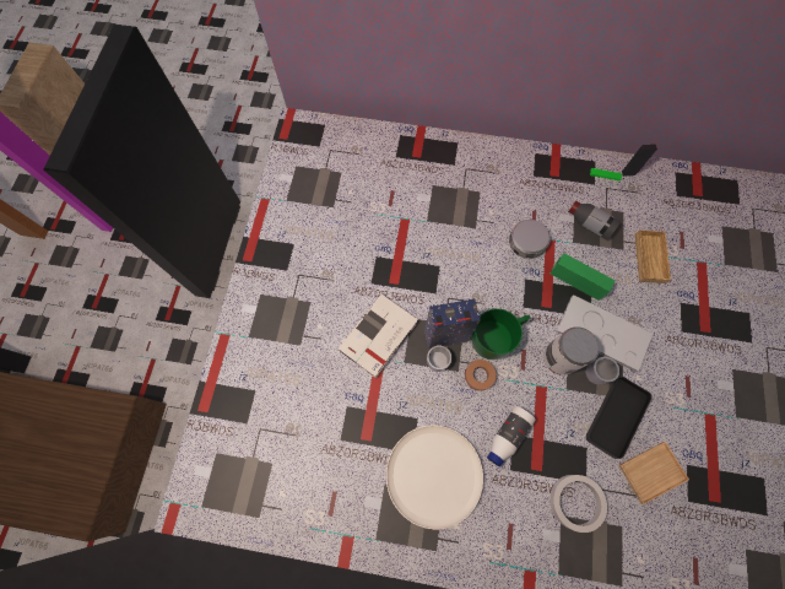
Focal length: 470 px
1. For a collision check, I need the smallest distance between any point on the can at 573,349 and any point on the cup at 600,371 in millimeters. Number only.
16
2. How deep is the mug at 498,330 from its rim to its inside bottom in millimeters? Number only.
70
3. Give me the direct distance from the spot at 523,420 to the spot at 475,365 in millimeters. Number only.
140
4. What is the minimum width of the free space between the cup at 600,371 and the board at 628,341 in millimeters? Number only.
18
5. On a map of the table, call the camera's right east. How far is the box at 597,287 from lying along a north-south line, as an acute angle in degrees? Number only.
56
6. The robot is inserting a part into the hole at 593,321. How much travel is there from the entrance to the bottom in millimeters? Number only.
8
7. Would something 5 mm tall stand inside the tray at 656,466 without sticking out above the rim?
Yep
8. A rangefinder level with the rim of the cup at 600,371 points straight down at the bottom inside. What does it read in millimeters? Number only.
44
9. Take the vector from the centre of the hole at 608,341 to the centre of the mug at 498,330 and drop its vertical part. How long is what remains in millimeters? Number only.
240
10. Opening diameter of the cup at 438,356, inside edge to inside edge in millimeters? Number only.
43
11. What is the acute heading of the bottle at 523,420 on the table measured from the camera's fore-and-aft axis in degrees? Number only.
38
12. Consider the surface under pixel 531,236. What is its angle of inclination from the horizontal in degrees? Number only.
0
